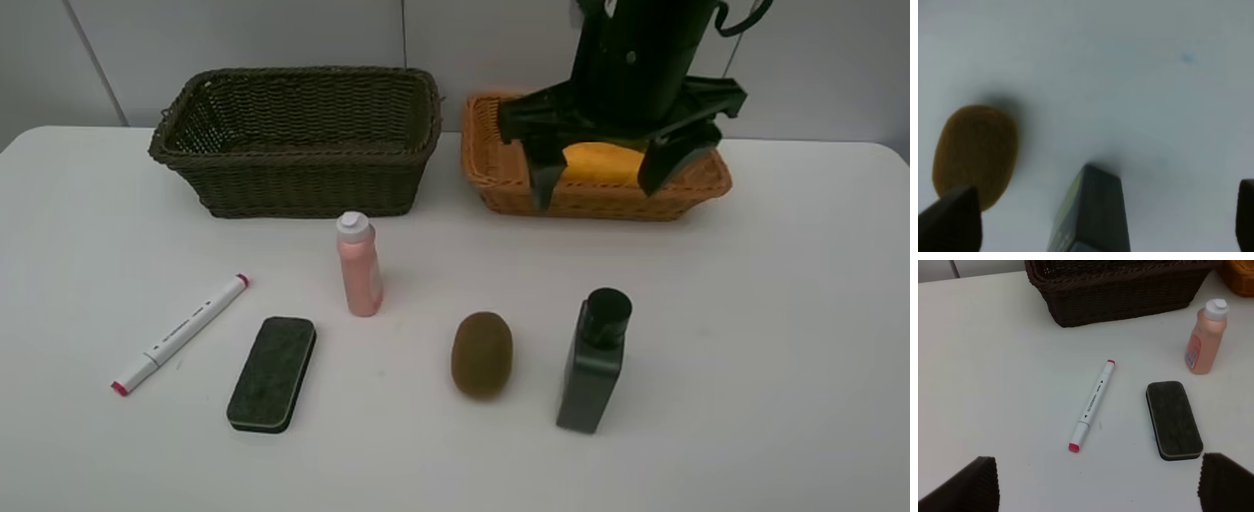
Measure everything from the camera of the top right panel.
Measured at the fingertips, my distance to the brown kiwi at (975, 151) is 5.6 inches.
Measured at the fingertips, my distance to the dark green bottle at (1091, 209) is 4.3 inches.
